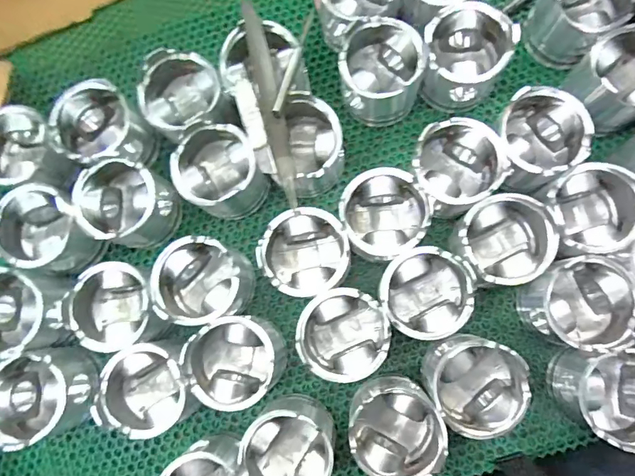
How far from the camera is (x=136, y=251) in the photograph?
53.9 cm

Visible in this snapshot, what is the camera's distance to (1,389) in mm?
458

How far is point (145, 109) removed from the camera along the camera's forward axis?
48.5 centimetres

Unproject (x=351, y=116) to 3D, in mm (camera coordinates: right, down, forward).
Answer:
(43, -149, 536)

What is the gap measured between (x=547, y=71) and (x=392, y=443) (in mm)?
467

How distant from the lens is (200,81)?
1.589 feet

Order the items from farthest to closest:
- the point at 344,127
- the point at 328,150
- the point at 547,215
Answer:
the point at 344,127 → the point at 328,150 → the point at 547,215

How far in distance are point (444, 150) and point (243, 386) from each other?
0.339m

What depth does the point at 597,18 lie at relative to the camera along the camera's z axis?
0.456 m

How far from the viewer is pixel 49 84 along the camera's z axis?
579mm

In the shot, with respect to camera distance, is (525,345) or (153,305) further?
(525,345)

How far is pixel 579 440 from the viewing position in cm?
45.7

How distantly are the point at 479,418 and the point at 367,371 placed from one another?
12.1 centimetres

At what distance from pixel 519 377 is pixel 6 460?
1.910ft

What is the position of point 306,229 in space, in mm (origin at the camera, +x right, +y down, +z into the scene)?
(-12, -8, 461)

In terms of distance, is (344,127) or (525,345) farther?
(344,127)

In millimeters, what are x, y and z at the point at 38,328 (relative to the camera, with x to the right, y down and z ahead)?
(-291, 95, 455)

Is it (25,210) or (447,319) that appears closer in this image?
(447,319)

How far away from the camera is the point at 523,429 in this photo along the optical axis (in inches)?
18.42

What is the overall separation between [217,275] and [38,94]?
34.1cm

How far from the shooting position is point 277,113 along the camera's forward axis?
443 mm

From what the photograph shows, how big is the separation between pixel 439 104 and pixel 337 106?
0.123 m

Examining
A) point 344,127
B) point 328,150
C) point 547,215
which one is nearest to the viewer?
point 547,215
